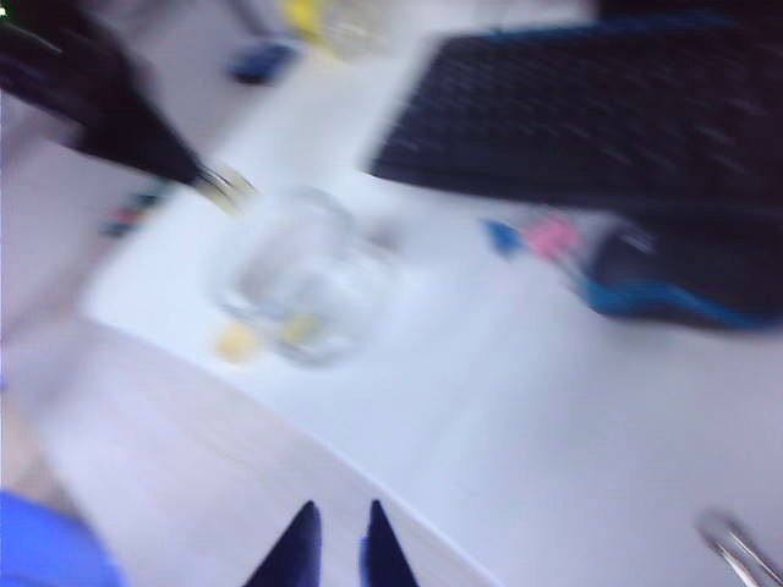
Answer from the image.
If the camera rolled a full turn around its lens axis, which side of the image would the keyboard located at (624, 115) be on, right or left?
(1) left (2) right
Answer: 2
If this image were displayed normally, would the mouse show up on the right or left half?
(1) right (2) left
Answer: 1
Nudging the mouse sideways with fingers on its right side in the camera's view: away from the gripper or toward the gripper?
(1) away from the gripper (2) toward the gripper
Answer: 2
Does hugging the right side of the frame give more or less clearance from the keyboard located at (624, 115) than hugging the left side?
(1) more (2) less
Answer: 2
